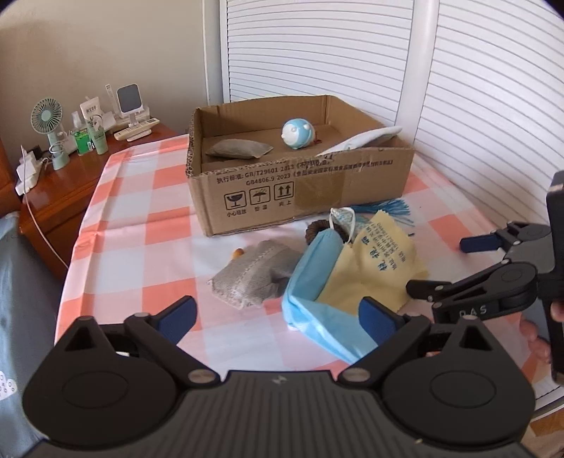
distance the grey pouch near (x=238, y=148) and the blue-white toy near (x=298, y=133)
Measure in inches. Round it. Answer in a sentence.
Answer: The distance is about 3 in.
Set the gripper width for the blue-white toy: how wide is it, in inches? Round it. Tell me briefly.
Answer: Approximately 2 in.
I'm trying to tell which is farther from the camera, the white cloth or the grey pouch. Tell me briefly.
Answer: The grey pouch.
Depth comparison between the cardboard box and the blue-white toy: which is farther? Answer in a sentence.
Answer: The blue-white toy, it's more distant.
